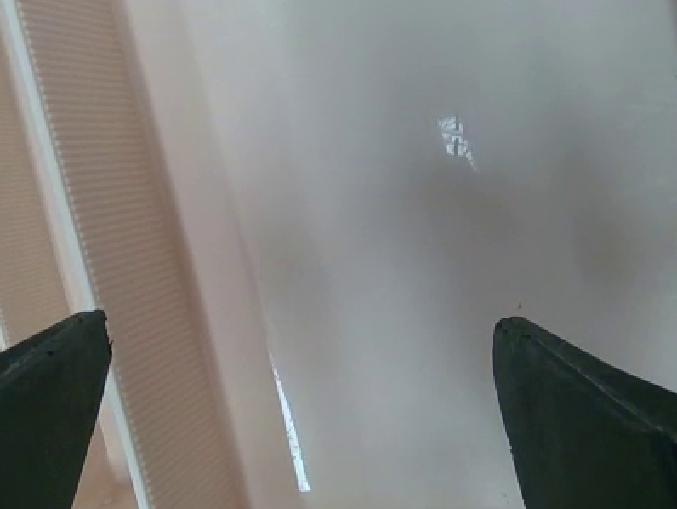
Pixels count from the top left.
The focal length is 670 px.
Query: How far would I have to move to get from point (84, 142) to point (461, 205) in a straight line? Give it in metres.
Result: approximately 0.104 meters
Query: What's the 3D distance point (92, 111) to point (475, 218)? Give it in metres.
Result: approximately 0.110 meters
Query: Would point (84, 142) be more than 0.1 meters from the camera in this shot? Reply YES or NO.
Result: YES
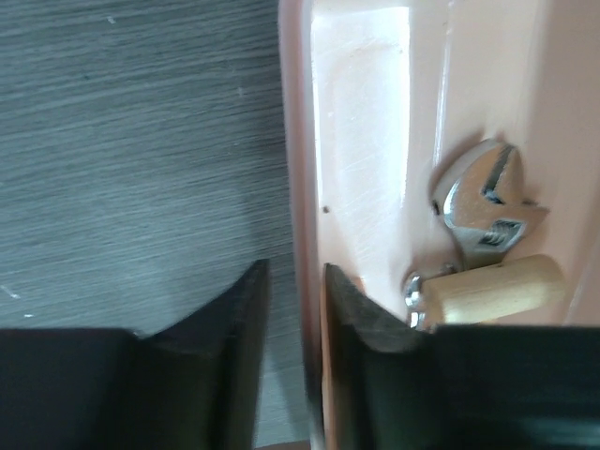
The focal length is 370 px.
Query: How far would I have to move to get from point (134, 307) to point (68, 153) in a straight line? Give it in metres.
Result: approximately 0.092 meters
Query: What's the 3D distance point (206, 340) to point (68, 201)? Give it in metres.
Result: approximately 0.143 meters
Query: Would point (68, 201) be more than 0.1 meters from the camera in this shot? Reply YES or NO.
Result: YES
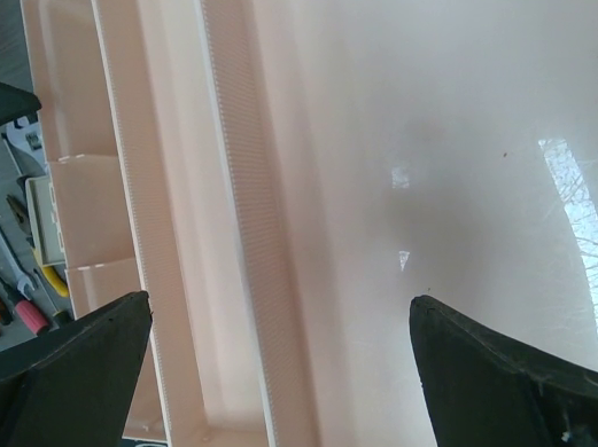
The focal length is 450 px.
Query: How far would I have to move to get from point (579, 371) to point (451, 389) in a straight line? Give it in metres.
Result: approximately 0.035 meters
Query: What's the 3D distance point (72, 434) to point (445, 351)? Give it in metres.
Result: approximately 0.090 meters
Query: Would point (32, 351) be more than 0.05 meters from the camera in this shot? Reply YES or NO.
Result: YES
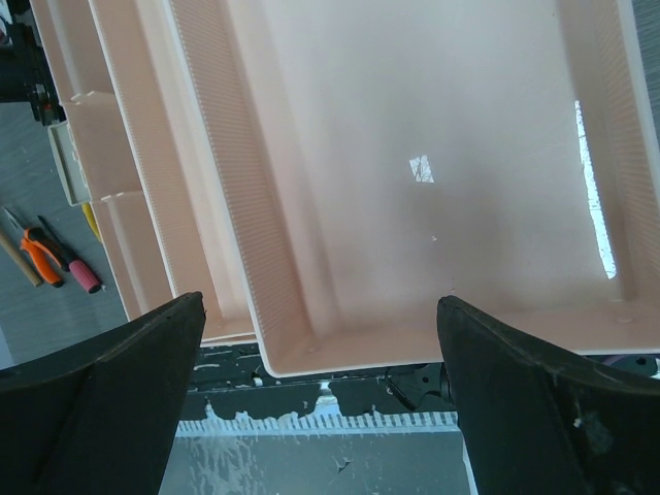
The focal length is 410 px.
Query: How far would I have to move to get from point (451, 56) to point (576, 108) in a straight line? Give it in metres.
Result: approximately 0.055 meters
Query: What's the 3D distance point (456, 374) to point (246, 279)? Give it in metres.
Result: approximately 0.107 meters
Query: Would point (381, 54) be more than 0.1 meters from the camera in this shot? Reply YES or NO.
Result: YES
